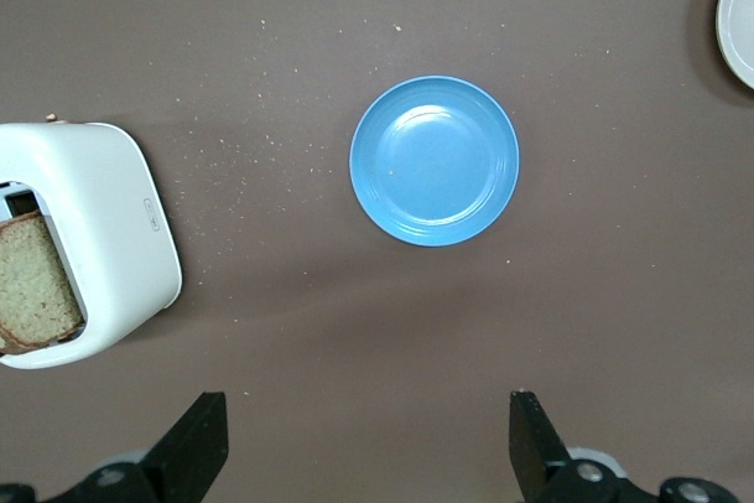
- Up/down (gripper camera) from the gripper's centerline to the toaster: up
- the blue plate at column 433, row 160 along-axis offset from the jaw tips (meters): 0.421
- the toaster left-right offset from the fingertips (meters; use signs: + is right): -0.271
- the blue plate horizontal offset from tool tip (meters; positive means right): +0.050
- the toaster forward separation from the jaw tips along the gripper's pointing direction (meters): 0.303
